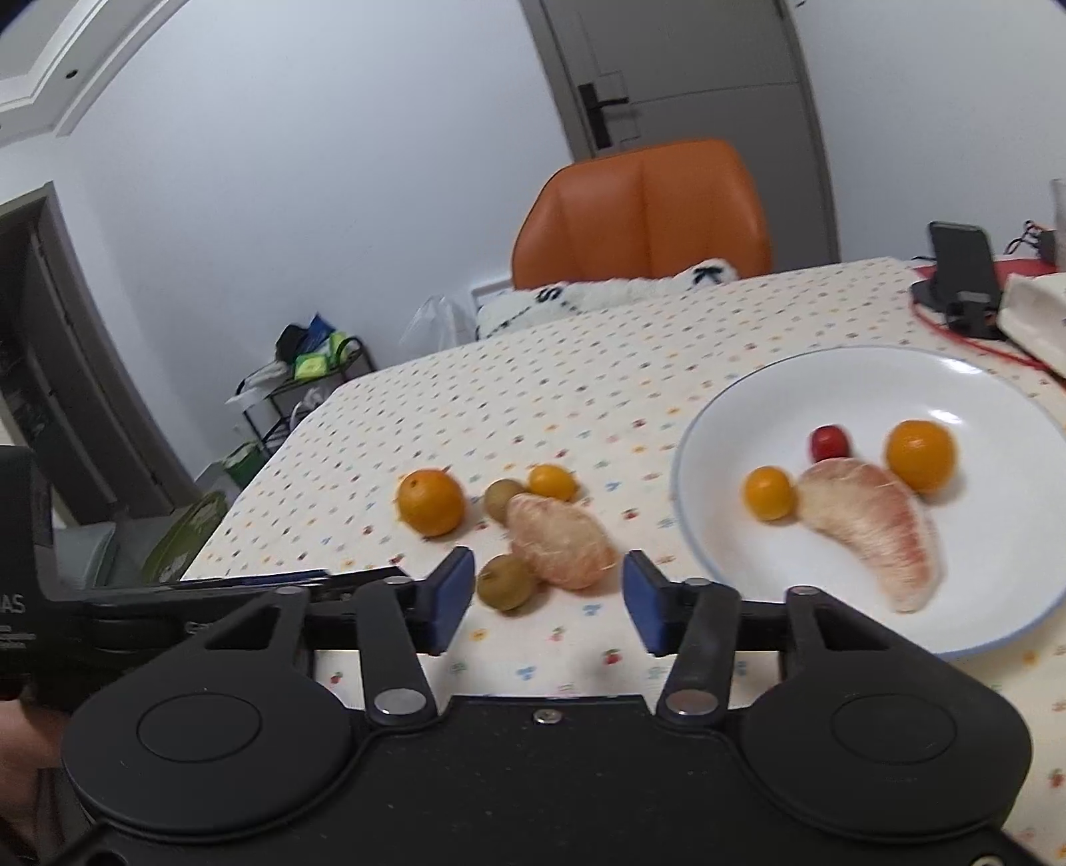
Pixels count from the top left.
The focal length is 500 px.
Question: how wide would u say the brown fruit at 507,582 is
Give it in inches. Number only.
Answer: 1.0

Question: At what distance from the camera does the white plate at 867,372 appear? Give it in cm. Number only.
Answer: 24.8

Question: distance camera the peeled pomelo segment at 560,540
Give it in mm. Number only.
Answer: 226

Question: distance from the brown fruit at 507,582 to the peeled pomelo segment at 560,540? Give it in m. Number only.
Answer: 0.031

